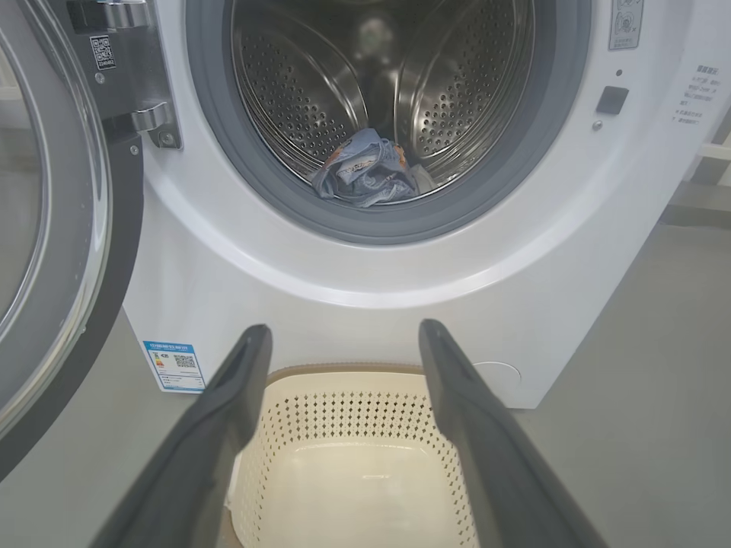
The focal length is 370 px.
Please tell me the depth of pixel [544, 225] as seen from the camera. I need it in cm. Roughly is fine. 38 cm
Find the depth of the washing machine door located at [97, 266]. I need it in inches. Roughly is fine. 8 in
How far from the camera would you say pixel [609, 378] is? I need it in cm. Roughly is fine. 63 cm
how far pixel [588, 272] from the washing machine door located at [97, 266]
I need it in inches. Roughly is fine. 17 in
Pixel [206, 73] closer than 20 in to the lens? yes
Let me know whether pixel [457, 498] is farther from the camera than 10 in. yes
